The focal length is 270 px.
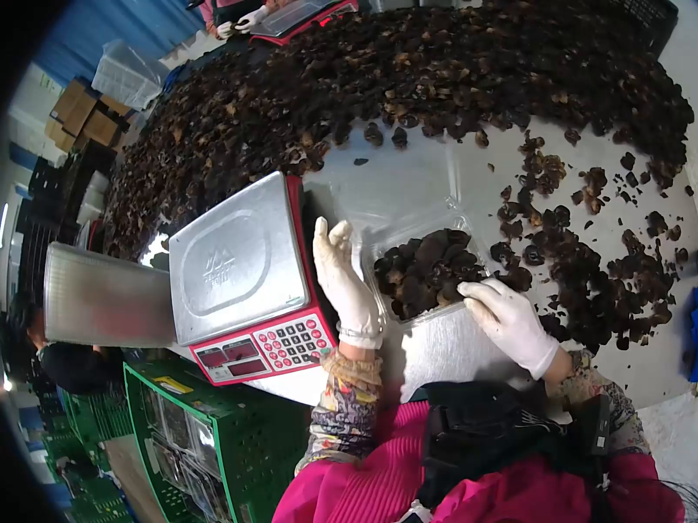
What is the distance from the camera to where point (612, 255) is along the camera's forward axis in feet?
0.980

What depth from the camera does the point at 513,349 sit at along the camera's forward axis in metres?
0.250

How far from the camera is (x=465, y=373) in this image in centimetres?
35.6

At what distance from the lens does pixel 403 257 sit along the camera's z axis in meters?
0.372

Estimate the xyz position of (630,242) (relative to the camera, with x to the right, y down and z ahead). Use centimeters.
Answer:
(50.2, -3.8, 27.6)

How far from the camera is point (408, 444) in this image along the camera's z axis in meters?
0.220

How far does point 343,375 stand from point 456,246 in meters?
0.235

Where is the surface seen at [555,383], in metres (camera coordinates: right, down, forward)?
(0.239, 0.147, 0.221)

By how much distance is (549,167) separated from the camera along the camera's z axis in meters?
0.360

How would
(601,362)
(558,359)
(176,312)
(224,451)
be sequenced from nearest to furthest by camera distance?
(558,359) → (601,362) → (224,451) → (176,312)

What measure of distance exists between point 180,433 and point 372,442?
482mm

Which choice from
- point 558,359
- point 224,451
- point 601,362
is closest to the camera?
point 558,359

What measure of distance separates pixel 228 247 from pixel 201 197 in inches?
9.84

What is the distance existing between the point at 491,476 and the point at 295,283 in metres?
0.317

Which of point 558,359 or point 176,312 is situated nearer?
point 558,359

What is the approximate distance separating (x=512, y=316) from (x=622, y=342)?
295 mm

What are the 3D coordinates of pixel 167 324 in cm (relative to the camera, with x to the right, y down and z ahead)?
(-49.9, 16.5, 58.8)

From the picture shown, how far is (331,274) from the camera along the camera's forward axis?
12.57 inches

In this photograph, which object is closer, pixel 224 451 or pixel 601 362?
pixel 601 362

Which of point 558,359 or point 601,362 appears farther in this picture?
point 601,362

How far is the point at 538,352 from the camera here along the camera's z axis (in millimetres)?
234

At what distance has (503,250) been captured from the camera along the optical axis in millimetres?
362

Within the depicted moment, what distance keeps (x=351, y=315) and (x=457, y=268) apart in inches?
6.78
